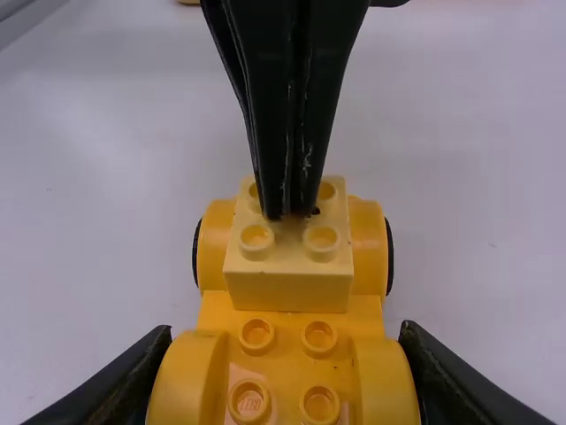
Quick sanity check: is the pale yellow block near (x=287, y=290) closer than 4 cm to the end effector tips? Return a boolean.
true

